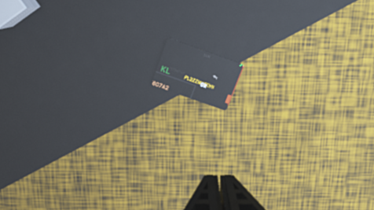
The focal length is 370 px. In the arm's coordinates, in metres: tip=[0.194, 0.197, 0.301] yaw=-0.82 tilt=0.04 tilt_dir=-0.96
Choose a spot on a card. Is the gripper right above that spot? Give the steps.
Card: at (197, 74)
Spot straight below the gripper: (195, 70)
Offset right in the image ≈ 0.002 m
Offset up in the image ≈ -0.003 m
Image right, in the arm's axes = (cos(yaw), sin(yaw)) = (cos(-0.82), sin(-0.82)) = (0.682, -0.731)
Image up, in the arm's axes = (-sin(yaw), cos(yaw)) = (0.731, 0.682)
Move = offset right × image right + offset up × image up = 0.002 × (0.682, -0.731) + (-0.003) × (0.731, 0.682) = (-0.001, -0.004) m
New position = tip + move = (0.194, 0.197) + (-0.001, -0.004) = (0.193, 0.193) m
Distance to move = √((-0.001)² + (-0.004)²) = 0.004 m
Lined up (within 0.02 m)? 0.004 < 0.02, so yes
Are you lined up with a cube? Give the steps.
Cube: at (6, 2)
Spot straight below the gripper: (195, 70)
Offset right in the image ≈ -0.176 m
Offset up in the image ≈ 0.075 m
Image right, in the arm's axes = (cos(yaw), sin(yaw)) = (cos(-0.82), sin(-0.82)) = (0.682, -0.731)
Image up, in the arm's axes = (-sin(yaw), cos(yaw)) = (0.731, 0.682)
Move = offset right × image right + offset up × image up = -0.176 × (0.682, -0.731) + 0.075 × (0.731, 0.682) = (-0.065, 0.180) m
New position = tip + move = (0.194, 0.197) + (-0.065, 0.180) = (0.129, 0.377) m
Distance to move = √((-0.065)² + 0.180²) = 0.191 m
Lined up (within 0.02 m)? 0.191 ≥ 0.02, so no
